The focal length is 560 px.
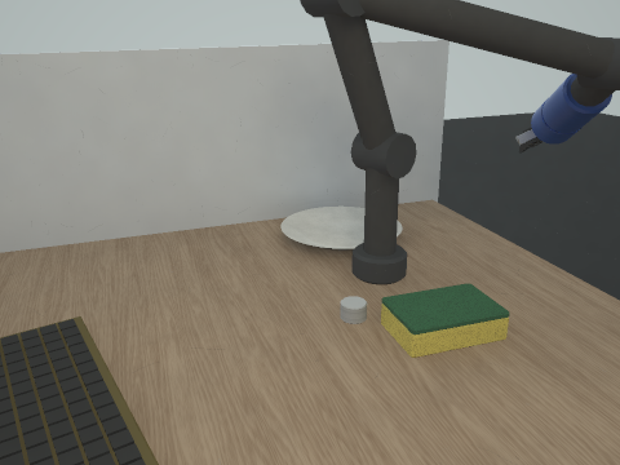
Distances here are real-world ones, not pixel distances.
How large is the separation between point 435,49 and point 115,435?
791 millimetres

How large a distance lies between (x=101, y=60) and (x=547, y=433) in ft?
2.353

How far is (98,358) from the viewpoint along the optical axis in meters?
0.545

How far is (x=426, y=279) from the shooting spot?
73.9cm

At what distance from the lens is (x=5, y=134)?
30.55 inches

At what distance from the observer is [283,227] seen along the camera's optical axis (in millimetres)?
869

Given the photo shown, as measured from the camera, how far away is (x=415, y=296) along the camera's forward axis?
624 millimetres

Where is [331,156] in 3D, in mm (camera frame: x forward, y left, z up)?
(957, -37, 132)

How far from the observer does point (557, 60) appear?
593 mm

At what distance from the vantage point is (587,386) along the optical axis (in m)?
0.529

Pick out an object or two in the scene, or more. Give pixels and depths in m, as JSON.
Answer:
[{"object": "sponge", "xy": [443, 319], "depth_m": 0.577}, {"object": "cylinder", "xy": [353, 310], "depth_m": 0.626}, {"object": "plate", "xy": [328, 227], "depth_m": 0.908}, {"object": "keyboard", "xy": [44, 456], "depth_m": 0.420}]

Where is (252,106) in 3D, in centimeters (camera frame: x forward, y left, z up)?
(88.1, 9.2, 20.3)

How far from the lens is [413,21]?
0.575m
